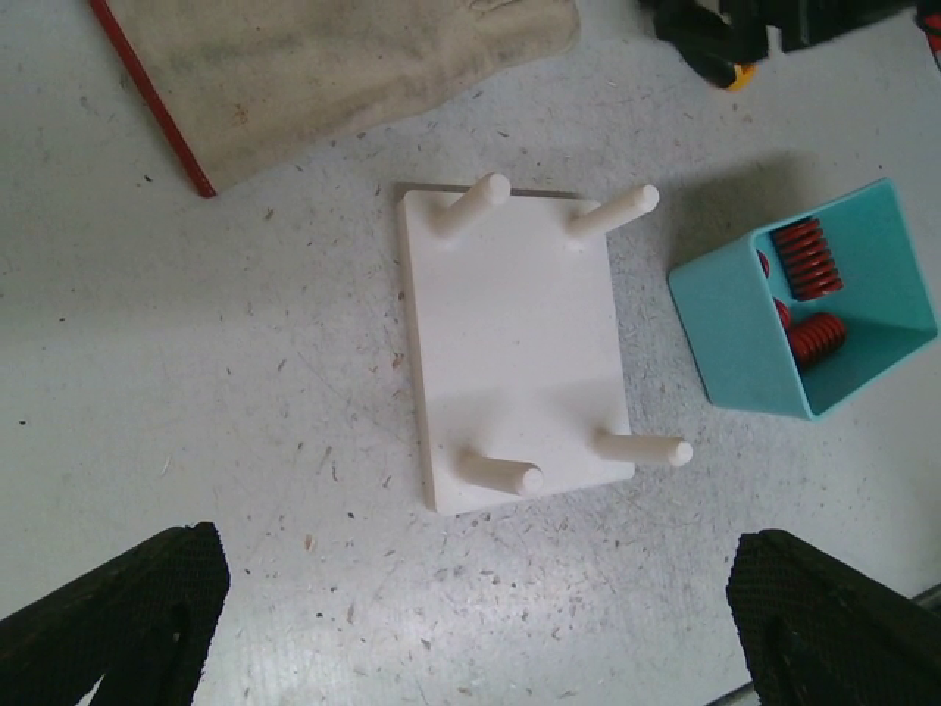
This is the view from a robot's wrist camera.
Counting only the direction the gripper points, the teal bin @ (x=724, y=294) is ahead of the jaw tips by 0.238 m.
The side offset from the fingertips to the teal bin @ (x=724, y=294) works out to 0.135 m to the right.
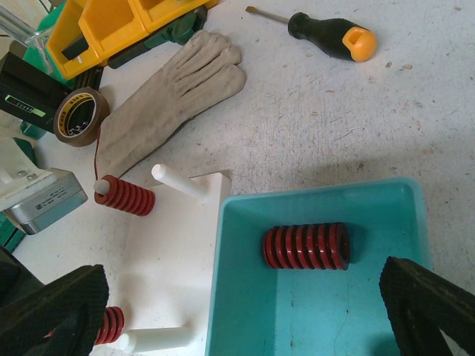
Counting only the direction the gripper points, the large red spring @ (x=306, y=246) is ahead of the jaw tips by 0.077 m.
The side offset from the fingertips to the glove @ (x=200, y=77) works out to 0.046 m to the left.
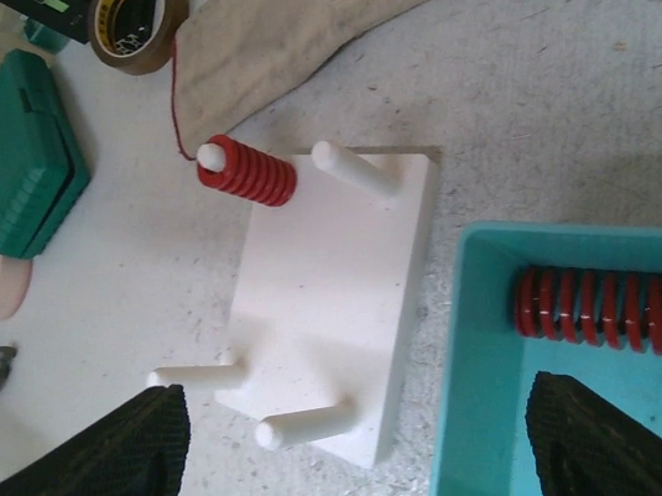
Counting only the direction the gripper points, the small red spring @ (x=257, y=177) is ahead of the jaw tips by 0.182 m.
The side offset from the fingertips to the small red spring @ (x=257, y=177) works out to 0.052 m to the left.
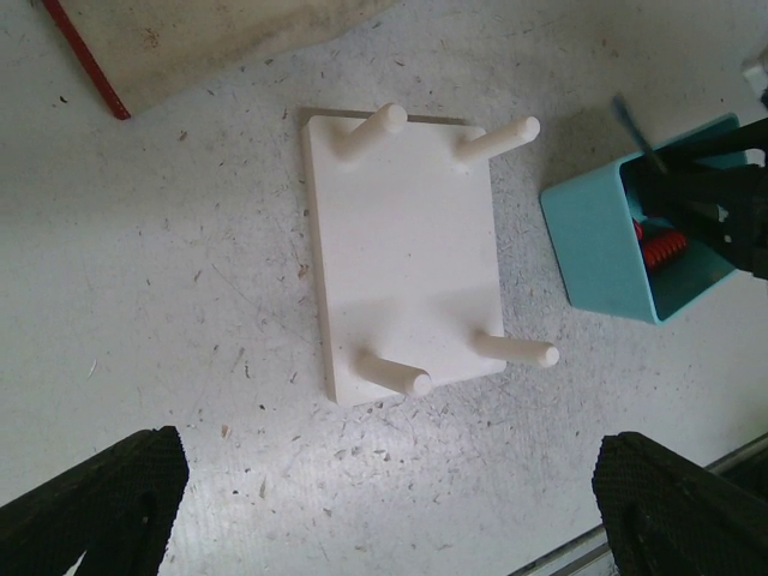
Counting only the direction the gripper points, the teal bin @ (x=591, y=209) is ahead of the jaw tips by 0.225 m.
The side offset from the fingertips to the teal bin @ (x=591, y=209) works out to 0.126 m to the right.
